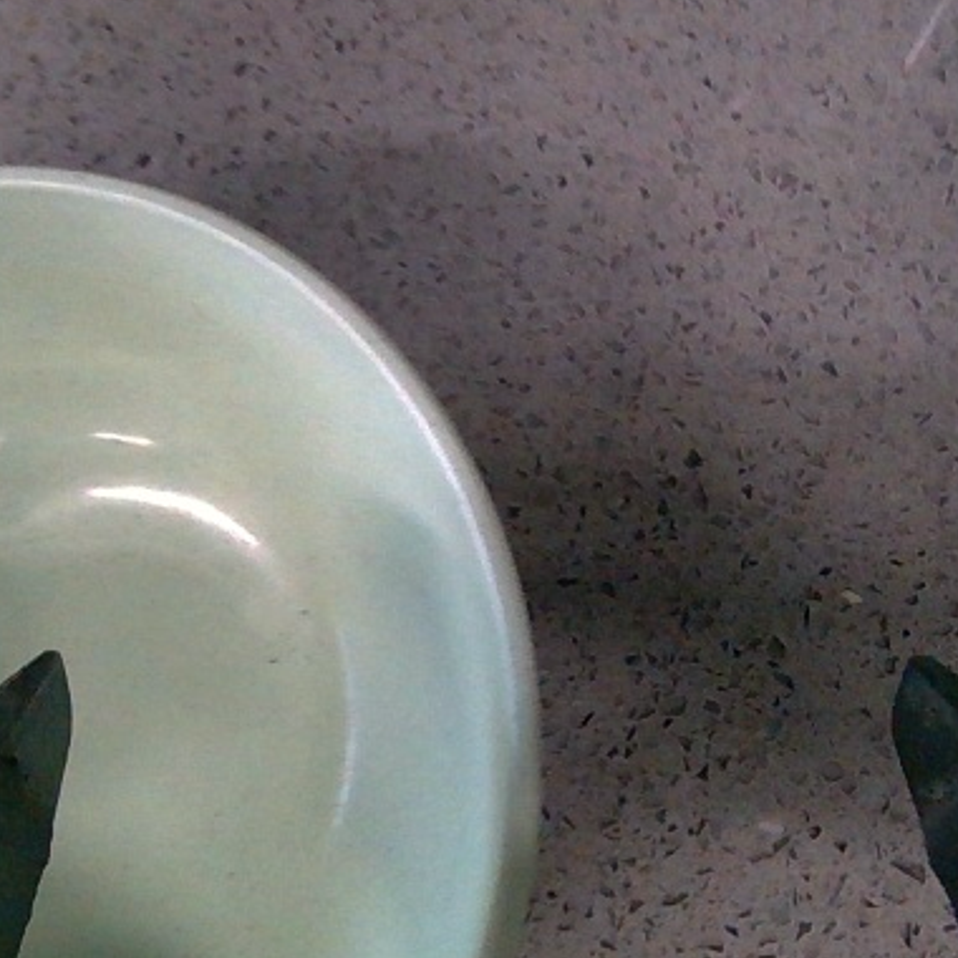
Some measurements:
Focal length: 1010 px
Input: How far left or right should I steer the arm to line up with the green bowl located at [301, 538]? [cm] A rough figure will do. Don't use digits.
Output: Left: two centimetres.
